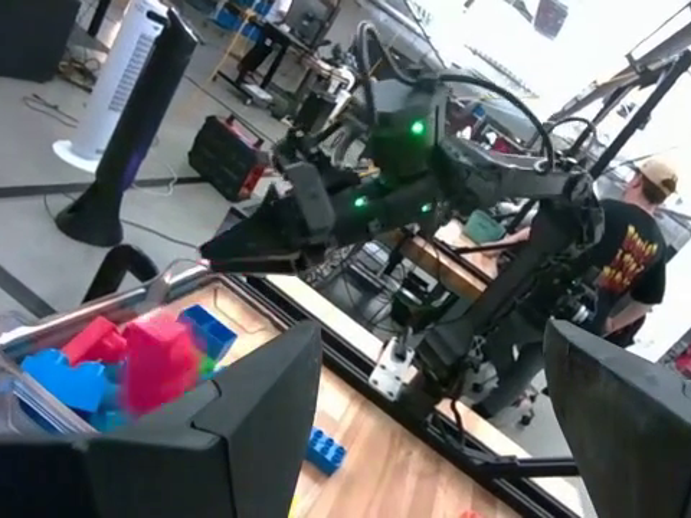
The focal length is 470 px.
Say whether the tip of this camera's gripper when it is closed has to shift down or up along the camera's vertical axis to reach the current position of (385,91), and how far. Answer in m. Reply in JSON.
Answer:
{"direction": "up", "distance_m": 0.152}

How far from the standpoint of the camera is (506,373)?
8.404 feet

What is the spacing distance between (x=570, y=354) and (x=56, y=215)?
2.428m

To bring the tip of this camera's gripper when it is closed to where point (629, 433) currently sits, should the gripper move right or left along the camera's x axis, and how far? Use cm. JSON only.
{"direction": "right", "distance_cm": 2.4}

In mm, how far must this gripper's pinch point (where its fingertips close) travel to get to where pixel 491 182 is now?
345

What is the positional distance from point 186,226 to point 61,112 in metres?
1.134

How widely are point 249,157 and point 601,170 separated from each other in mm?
2285

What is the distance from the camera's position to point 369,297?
2.866m

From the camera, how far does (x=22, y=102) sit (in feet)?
9.354

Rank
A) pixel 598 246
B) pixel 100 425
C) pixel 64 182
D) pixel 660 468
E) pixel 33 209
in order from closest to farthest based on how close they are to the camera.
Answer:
pixel 660 468, pixel 100 425, pixel 598 246, pixel 33 209, pixel 64 182

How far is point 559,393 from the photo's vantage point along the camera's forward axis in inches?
3.70

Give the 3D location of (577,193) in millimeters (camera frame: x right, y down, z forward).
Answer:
(278, -78, 531)

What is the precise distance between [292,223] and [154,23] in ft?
7.979

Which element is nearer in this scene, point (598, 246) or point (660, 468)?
point (660, 468)

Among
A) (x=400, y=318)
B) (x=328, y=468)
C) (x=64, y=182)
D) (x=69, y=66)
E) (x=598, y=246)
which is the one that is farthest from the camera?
(x=69, y=66)

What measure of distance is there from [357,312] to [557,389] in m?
2.584

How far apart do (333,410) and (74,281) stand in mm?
1589

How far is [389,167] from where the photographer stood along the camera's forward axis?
388 millimetres

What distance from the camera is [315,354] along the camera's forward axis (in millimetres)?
100

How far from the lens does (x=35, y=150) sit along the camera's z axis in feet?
8.214

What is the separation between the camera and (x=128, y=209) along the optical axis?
2.527 metres

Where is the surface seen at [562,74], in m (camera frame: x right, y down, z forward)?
(2.168, -1.856, 4.461)

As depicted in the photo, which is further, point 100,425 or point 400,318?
point 400,318

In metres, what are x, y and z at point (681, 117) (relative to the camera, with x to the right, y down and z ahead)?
(3.256, -1.380, 4.182)

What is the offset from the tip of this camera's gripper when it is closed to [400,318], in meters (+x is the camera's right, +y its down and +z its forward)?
(0.310, 0.333, 2.631)

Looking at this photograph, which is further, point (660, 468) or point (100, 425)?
point (100, 425)

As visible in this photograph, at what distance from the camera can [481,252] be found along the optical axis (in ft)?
6.485
